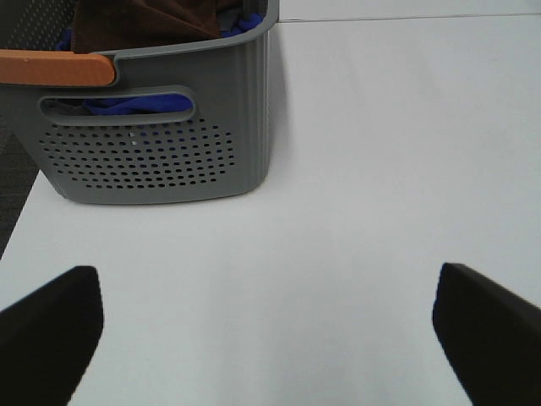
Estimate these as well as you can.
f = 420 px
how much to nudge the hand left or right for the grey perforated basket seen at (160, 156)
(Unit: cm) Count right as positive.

-9.5

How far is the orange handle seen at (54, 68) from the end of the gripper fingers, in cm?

25.3

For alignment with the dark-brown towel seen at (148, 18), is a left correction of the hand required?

Yes.

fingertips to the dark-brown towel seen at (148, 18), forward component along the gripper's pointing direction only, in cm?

35.2

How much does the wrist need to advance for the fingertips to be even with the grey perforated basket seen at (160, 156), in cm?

26.5

